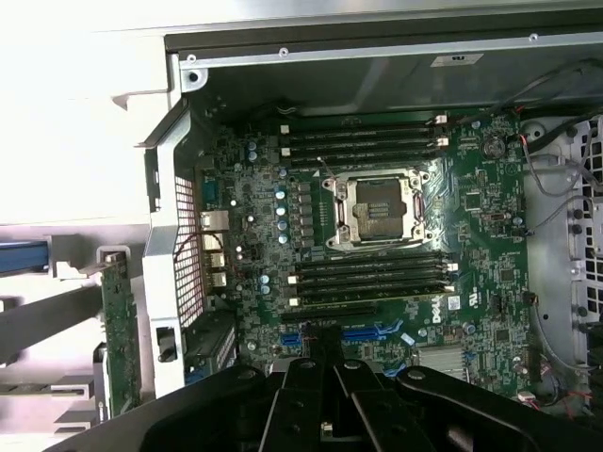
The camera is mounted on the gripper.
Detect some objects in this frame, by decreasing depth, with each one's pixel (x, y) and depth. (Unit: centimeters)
- black cable: [534, 146]; 36.3 cm
- green circuit board: [474, 326]; 35.5 cm
- blue plastic part: [286, 339]; 35.1 cm
- black memory slot: [308, 314]; 35.1 cm
- black memory slot: [356, 287]; 35.1 cm
- black memory slot: [388, 277]; 35.1 cm
- black memory slot: [414, 258]; 35.0 cm
- blue plastic part: [367, 333]; 34.9 cm
- blue plastic part: [396, 327]; 34.8 cm
- black memory slot: [417, 155]; 34.8 cm
- black memory slot: [436, 287]; 34.8 cm
- black memory slot: [414, 145]; 34.6 cm
- black memory slot: [358, 131]; 34.5 cm
- green circuit board: [120, 310]; 31.1 cm
- blue plastic part: [14, 256]; 28.7 cm
- black cable: [578, 66]; 25.5 cm

